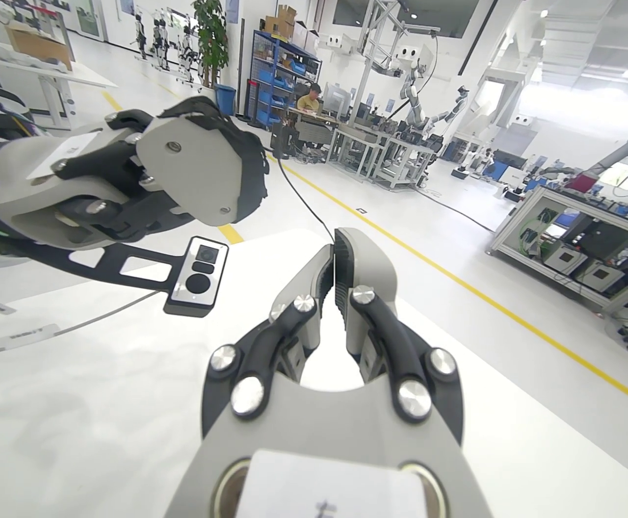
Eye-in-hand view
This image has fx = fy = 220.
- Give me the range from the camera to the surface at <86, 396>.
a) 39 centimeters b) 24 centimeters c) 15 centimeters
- b
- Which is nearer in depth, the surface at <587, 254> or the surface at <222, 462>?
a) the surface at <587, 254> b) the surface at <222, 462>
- b
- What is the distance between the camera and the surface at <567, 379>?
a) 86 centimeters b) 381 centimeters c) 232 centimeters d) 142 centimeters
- d
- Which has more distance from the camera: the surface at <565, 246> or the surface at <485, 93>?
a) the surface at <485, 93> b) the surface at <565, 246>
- a
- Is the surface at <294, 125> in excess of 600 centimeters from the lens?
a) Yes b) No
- b
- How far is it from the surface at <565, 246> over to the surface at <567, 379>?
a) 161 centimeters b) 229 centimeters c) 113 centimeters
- a
